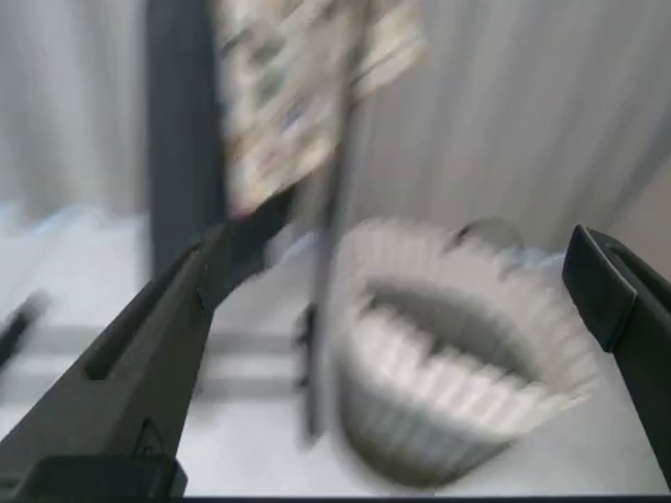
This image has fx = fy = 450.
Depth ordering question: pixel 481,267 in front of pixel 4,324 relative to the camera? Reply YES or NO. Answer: YES
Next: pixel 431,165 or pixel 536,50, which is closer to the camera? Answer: pixel 536,50
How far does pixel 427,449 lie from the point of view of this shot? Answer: 0.83 m
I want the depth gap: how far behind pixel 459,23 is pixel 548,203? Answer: 0.41 m
